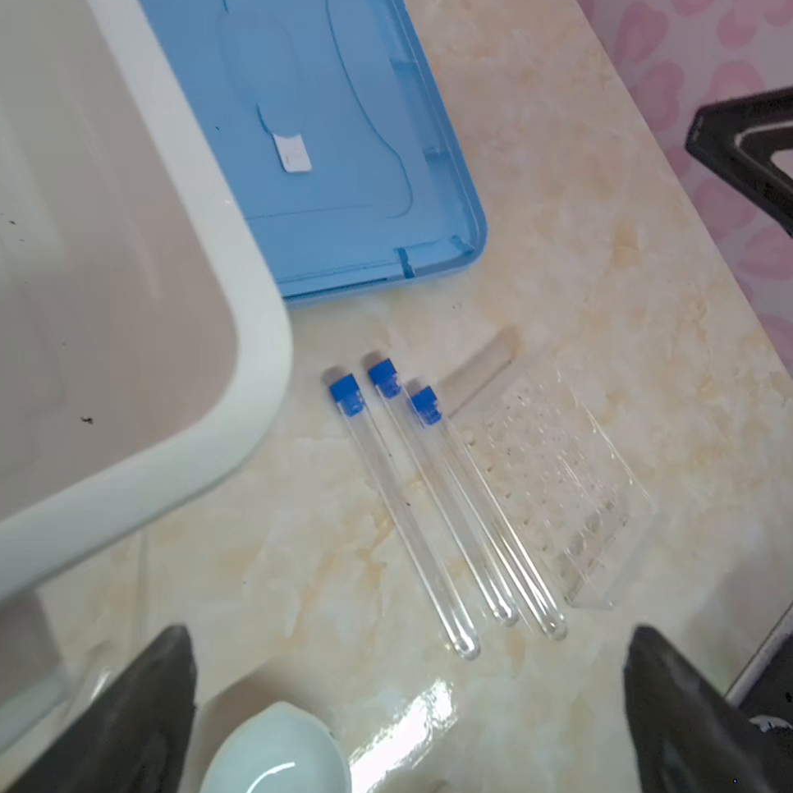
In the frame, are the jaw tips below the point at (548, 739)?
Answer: No
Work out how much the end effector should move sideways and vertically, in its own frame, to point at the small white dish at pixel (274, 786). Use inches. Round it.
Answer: Left 2 inches and down 8 inches
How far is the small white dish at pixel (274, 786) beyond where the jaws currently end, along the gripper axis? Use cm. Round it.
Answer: 8 centimeters
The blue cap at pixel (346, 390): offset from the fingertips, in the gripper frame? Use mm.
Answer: Left 31 millimeters, down 77 millimeters and forward 210 millimeters
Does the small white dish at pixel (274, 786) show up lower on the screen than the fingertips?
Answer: Yes
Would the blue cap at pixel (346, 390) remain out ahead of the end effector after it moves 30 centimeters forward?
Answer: No
